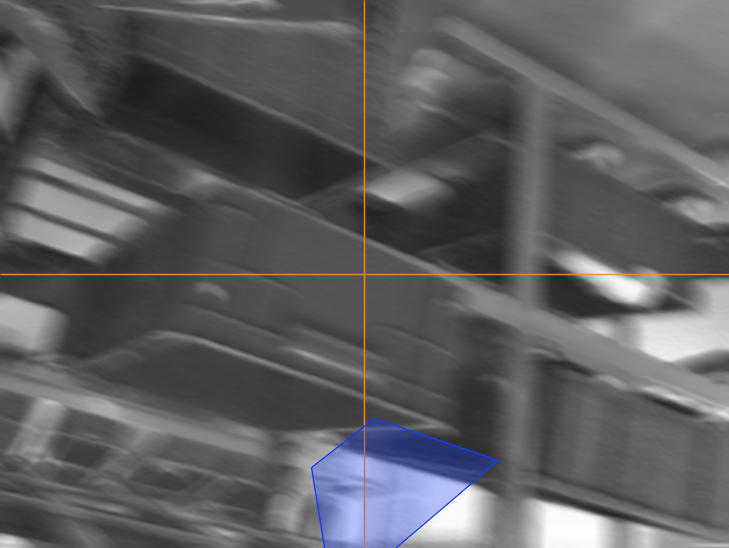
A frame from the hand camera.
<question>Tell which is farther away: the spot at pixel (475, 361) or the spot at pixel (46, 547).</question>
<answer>spot at pixel (475, 361)</answer>
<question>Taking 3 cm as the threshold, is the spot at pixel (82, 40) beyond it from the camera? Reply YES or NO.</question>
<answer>YES</answer>
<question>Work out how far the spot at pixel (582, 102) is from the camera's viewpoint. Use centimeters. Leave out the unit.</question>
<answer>131.9</answer>
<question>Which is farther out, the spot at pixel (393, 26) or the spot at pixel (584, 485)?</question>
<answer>spot at pixel (584, 485)</answer>
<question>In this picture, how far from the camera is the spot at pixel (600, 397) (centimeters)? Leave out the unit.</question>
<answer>121.4</answer>
